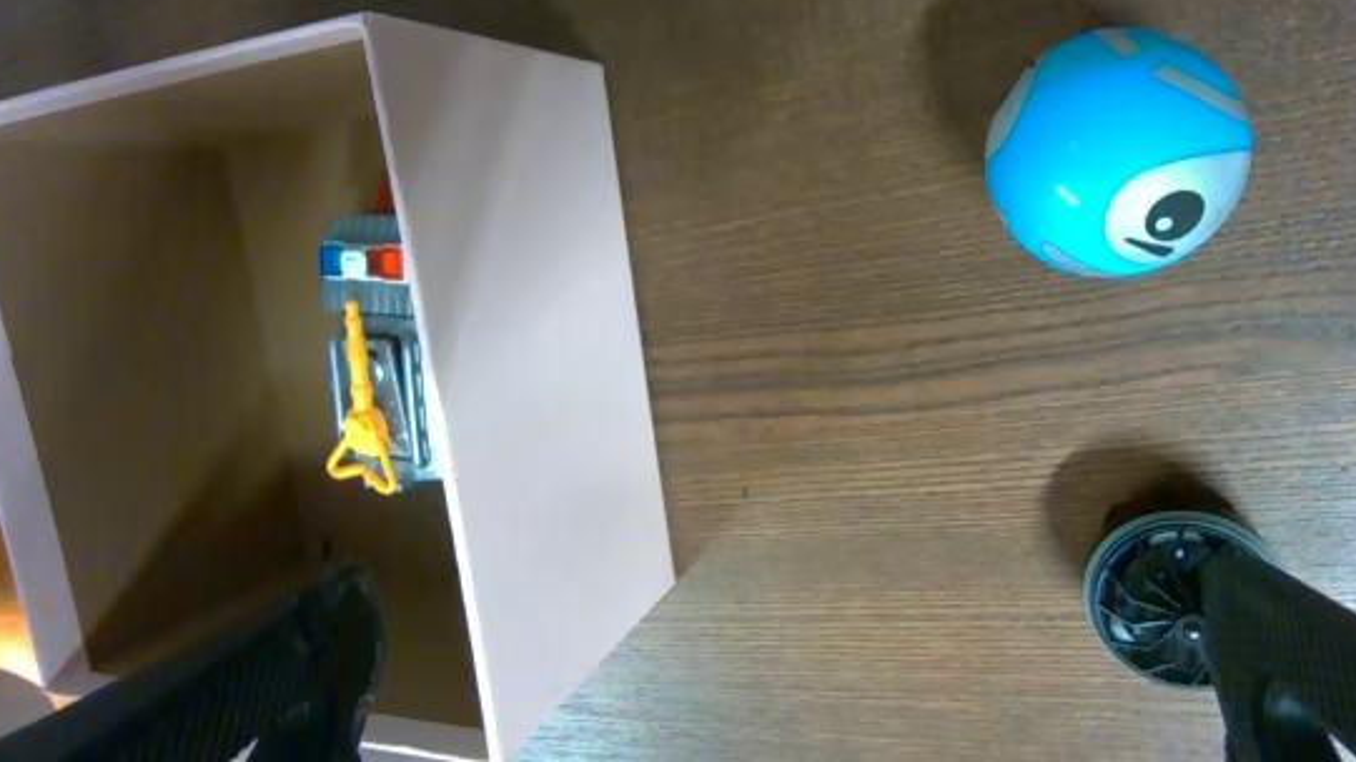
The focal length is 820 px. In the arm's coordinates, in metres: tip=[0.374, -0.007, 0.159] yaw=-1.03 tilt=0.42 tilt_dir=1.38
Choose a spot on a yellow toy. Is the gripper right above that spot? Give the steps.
Yellow toy: pixel (364, 439)
Going straight down, the gripper lands at: (947, 343)
Error right in the picture ≈ -0.155 m
Error up in the picture ≈ -0.025 m
Picture right, in the arm's axes = (cos(yaw), sin(yaw)) = (cos(-1.03), sin(-1.03)) = (0.515, -0.857)
Picture up, in the arm's axes = (-sin(yaw), cos(yaw)) = (0.857, 0.515)
Move = error right × picture right + error up × picture up = -0.155 × (0.515, -0.857) + (-0.025) × (0.857, 0.515) = (-0.101, 0.120) m
Goal = tip + move = (0.374, -0.007) + (-0.101, 0.120) = (0.273, 0.113) m
Length of the move = √((-0.101)² + 0.120²) = 0.157 m
Lined up (within 0.02 m)? 0.157 ≥ 0.02, so no
